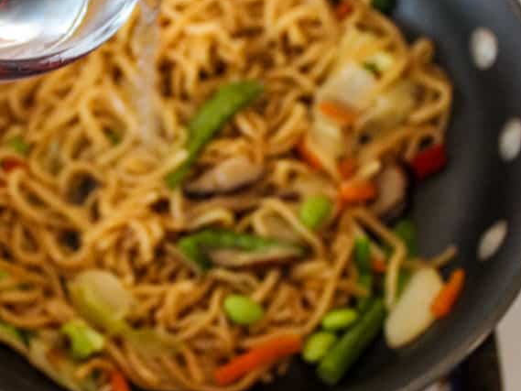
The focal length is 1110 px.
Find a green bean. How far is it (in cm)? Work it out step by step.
Location: (231, 244)
Edge pixels: (175, 245), (302, 249)
Apparent size = √((302 − 175)² + (249 − 245)²) = 127 px
True size ≈ 5.6 cm
Distance = focal length × true size ÷ apparent size = 1110 × 5.6 ÷ 127 = 48.9 cm
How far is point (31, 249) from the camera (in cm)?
50.5
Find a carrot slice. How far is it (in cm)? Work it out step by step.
Location: (257, 358)
Edge pixels: (214, 379), (300, 338)
Apparent size = √((300 − 214)² + (379 − 338)²) = 95 px
True size ≈ 3.9 cm
Distance = focal length × true size ÷ apparent size = 1110 × 3.9 ÷ 95 = 45.6 cm
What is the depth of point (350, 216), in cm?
49.6
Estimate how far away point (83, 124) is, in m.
0.529
